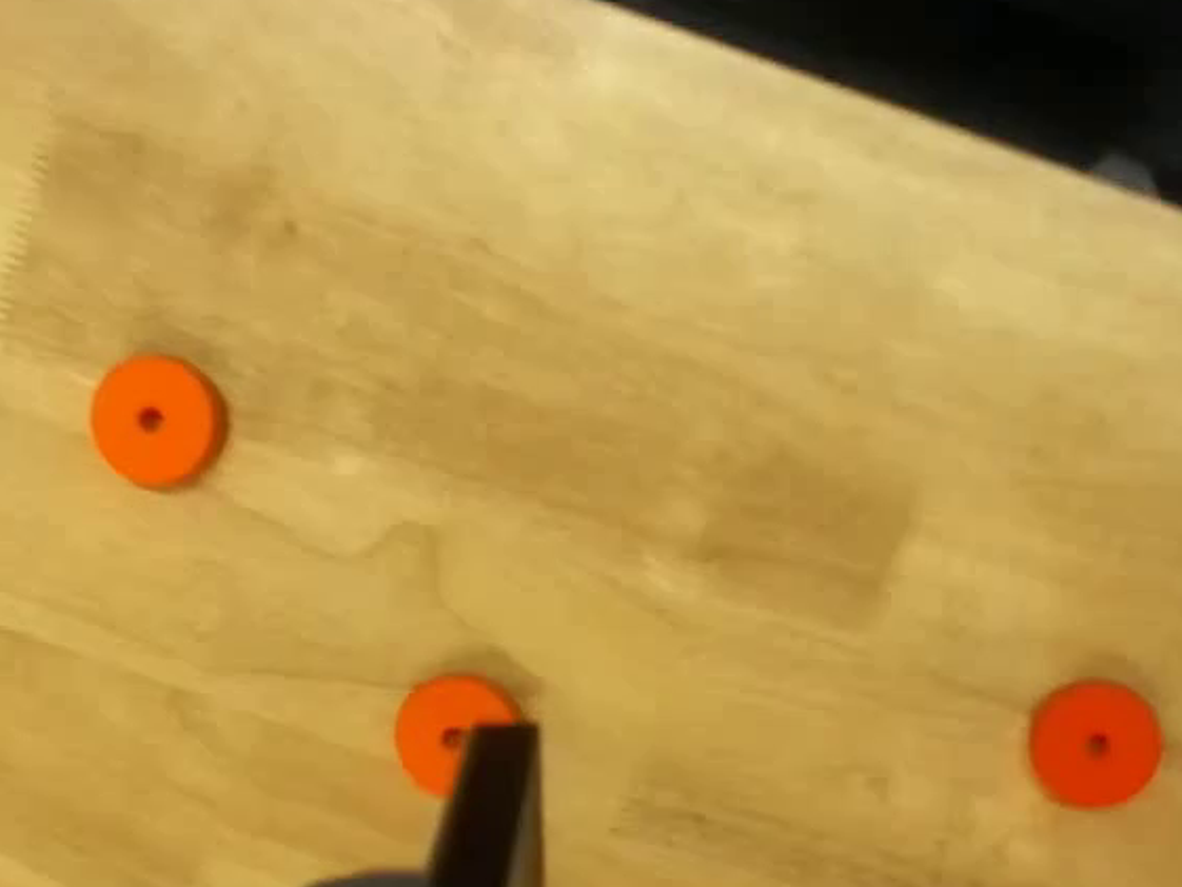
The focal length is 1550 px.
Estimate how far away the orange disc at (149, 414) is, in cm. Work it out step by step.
Real size ≈ 3.7 cm
Edges: (109, 373), (202, 467)
Apparent size = √((202 − 109)² + (467 − 373)²) = 132 px
Depth = focal length × real size / apparent size = 1550 × 3.7 / 132 = 43.4 cm
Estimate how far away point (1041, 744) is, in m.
0.45
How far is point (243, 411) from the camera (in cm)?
44.7
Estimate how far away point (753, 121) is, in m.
0.43
